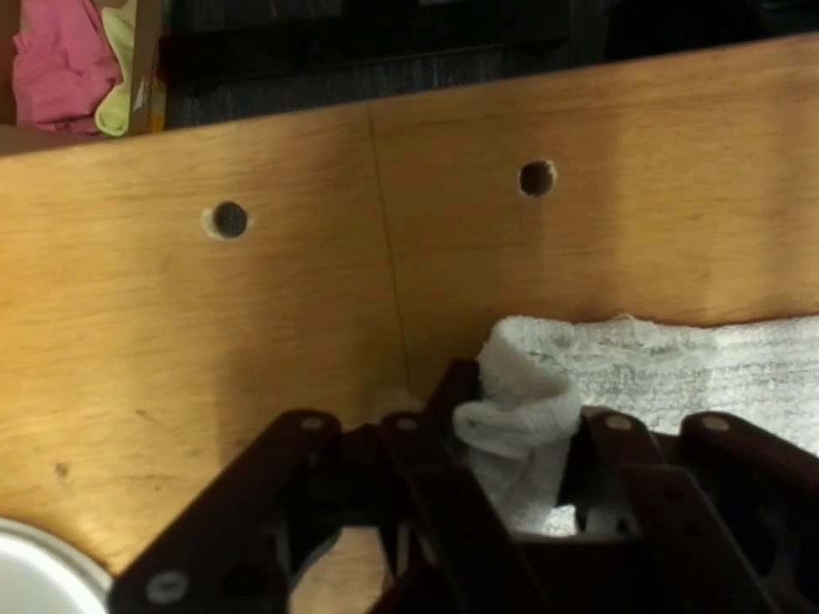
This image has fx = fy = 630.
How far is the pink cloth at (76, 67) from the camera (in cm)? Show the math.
Real size: about 14.8 cm
Edges: (14, 67), (119, 67)
Size in pixels = 119 - 14 = 105 px
Depth = focal length * real size / size in pixels = 630 * 14.8 / 105 = 88.8 cm
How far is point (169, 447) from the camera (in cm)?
17.1
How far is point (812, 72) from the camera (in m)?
0.161
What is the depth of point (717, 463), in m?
0.116
